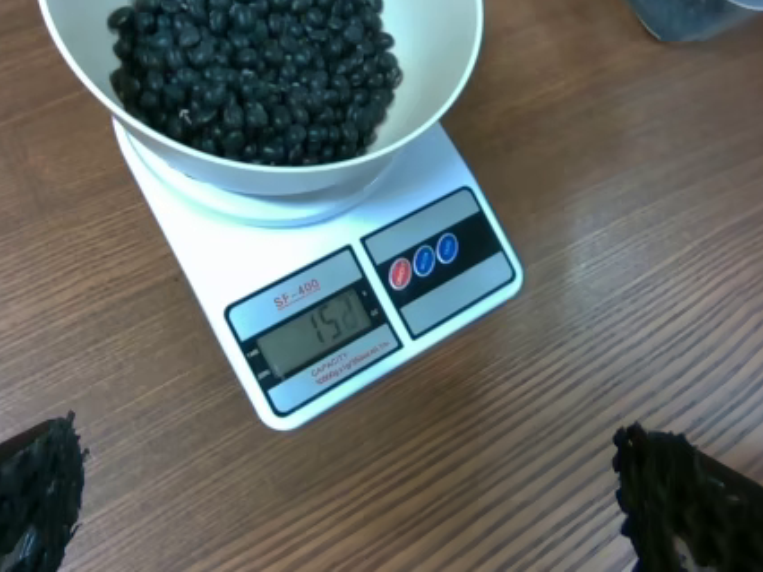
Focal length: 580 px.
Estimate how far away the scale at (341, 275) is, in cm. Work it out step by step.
Real size ≈ 14.8 cm
Edges: (191, 282), (450, 144)
Size in the image = √((450 − 191)² + (282 − 144)²) = 293 px
Depth = focal length × real size / size in the image = 580 × 14.8 / 293 = 29.3 cm
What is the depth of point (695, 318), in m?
0.34
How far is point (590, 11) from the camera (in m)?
0.39
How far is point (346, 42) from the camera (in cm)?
27.7
